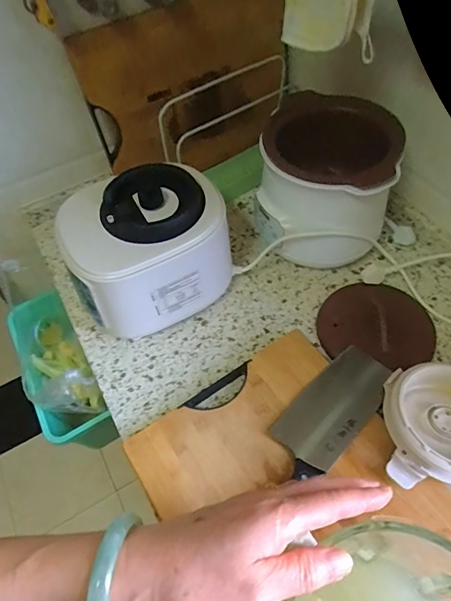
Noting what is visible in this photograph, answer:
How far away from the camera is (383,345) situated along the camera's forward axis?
59.1cm

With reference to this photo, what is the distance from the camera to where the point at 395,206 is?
29.09 inches

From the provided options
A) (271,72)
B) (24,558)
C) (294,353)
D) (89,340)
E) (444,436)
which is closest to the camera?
(24,558)

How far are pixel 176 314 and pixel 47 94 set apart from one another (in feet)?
1.488

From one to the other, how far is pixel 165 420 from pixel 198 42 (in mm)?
605

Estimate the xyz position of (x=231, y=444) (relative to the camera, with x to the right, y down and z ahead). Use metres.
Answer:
(0.007, 0.181, 0.523)

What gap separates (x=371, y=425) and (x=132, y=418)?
318 mm

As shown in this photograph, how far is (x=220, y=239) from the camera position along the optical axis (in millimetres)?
581

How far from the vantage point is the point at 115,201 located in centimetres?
57.0

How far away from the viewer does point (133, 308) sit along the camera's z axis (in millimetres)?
581

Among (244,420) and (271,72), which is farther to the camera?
(271,72)

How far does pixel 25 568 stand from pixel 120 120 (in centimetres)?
67.1

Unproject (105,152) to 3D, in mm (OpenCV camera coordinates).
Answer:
(-222, -276, 772)

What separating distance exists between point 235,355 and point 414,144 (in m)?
0.452

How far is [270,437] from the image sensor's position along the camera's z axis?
0.525 metres

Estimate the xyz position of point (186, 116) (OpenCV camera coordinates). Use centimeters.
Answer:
(-7.1, -33.8, 76.2)

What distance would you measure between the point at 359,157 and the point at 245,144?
31.0 centimetres

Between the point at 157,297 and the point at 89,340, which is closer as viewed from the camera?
the point at 157,297

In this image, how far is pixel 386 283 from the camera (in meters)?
0.677

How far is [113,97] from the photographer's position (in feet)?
2.237

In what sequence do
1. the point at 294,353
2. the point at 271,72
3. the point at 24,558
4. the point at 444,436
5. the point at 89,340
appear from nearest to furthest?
1. the point at 24,558
2. the point at 444,436
3. the point at 294,353
4. the point at 89,340
5. the point at 271,72

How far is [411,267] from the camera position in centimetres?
68.9

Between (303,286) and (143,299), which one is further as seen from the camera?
(303,286)
